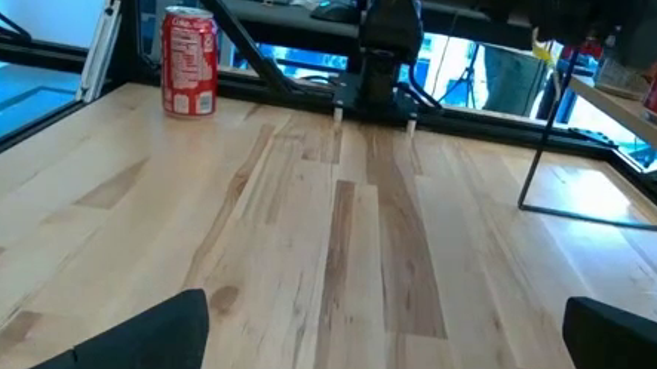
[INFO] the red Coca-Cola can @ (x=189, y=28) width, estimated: 6.3 centimetres
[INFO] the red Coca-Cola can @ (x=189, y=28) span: 12.3 centimetres
